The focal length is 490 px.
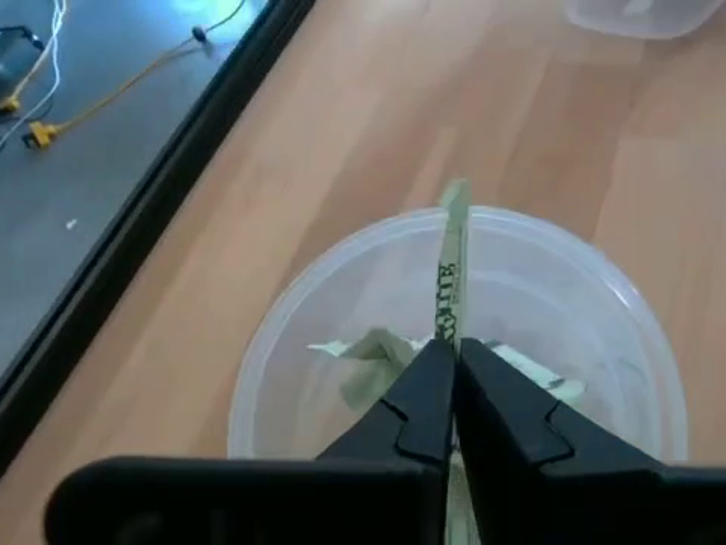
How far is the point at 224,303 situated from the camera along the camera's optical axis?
0.256 metres

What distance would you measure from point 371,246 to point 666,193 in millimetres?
144

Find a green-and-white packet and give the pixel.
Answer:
(449, 273)

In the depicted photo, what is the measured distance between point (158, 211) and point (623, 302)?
0.275 meters

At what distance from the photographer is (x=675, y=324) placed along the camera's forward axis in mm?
176

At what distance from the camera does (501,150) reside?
0.810ft

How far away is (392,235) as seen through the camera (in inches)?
5.79

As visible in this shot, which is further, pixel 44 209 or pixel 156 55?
pixel 156 55

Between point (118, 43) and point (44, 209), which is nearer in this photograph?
point (44, 209)

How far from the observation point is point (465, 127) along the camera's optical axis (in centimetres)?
26.3

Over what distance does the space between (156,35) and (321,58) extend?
2469 millimetres

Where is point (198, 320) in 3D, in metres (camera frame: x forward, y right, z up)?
(0.256, -0.084, -0.024)

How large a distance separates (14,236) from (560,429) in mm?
2315

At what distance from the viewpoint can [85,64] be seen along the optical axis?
8.156 feet

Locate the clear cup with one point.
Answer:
(539, 311)

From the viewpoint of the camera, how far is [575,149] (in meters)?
0.232

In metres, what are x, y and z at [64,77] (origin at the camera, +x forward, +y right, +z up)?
(2.485, -1.465, 0.956)

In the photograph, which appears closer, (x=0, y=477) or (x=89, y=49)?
(x=0, y=477)

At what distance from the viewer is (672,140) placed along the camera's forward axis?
0.216m
